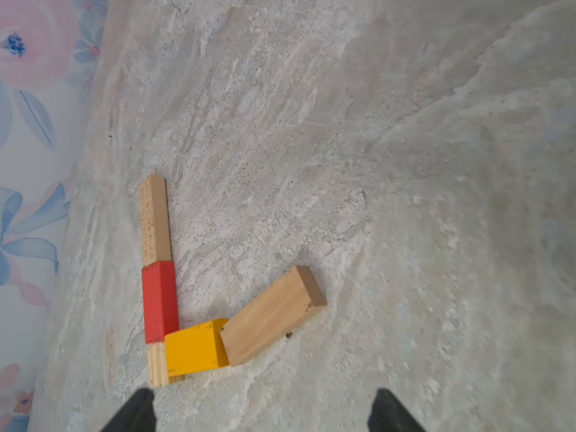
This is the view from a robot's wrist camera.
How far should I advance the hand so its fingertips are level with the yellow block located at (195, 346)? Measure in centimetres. 11.1 cm.
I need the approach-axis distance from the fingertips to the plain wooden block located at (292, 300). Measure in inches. 3.4 in.
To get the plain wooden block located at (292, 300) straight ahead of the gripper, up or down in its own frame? Down.
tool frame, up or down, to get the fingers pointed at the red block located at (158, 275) Down.
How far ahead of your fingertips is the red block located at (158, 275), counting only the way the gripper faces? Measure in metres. 0.164 m.
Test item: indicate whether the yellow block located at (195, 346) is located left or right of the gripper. Left.
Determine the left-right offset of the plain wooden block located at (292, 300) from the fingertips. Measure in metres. Right 0.013 m.
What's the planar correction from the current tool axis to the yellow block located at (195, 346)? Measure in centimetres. Left 5.1 cm, down 9.5 cm.
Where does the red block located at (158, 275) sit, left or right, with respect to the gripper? Left.
